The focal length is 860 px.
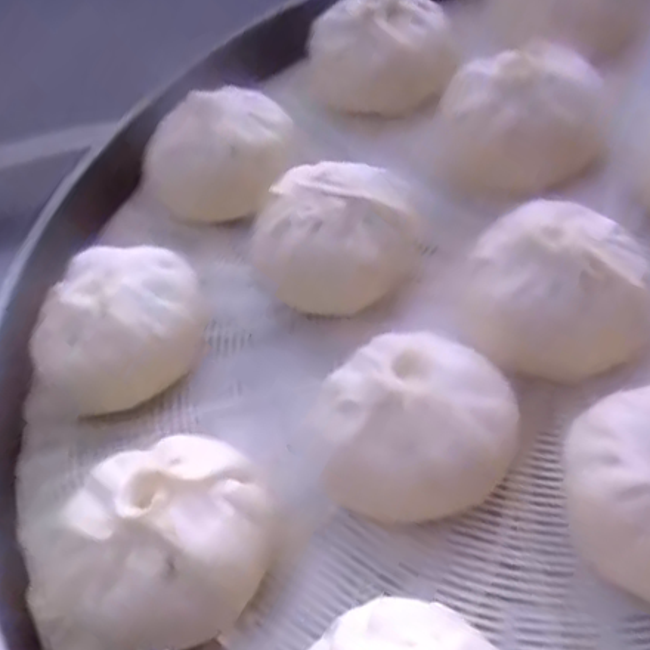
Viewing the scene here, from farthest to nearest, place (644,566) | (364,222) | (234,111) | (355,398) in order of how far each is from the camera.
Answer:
(234,111), (364,222), (355,398), (644,566)

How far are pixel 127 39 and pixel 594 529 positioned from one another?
4.880 ft

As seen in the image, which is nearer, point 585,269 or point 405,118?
point 585,269

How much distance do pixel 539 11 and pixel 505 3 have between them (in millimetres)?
25

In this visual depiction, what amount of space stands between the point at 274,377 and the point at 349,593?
103 millimetres

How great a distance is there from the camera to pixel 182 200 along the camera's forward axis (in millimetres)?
428

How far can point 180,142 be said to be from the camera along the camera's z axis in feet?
1.347

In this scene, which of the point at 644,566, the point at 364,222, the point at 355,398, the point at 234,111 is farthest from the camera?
the point at 234,111

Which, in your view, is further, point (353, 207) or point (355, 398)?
point (353, 207)

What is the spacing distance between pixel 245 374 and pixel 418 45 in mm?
191

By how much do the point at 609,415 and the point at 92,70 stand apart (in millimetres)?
1588

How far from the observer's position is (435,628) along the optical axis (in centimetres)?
25.5

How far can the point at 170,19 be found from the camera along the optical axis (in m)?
1.428

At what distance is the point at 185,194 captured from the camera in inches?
16.75

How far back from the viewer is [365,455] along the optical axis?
0.959 feet

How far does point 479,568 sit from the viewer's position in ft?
0.983

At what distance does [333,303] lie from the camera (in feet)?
1.205

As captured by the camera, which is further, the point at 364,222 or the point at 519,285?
the point at 364,222

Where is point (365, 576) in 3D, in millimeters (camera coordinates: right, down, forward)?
(14, 88, 302)

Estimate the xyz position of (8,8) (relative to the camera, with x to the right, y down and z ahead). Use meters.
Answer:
(-0.613, -0.614, 1.691)

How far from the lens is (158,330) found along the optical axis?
36.0cm

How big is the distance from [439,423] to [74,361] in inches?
6.22

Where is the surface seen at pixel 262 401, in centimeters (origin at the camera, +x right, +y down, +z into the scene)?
(-2.6, 3.2, 36.2)
